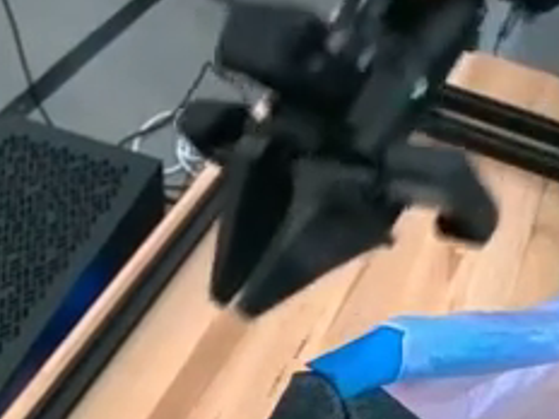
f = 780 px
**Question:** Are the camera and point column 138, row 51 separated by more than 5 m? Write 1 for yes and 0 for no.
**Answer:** 0

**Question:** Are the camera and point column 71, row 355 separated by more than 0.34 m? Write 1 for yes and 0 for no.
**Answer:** 1

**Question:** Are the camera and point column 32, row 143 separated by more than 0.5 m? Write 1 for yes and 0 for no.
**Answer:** 1

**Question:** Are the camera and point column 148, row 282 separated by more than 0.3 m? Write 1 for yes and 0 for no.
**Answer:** 1

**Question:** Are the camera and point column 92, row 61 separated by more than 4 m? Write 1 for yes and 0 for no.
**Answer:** 0

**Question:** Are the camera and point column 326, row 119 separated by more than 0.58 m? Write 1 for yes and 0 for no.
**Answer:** 0

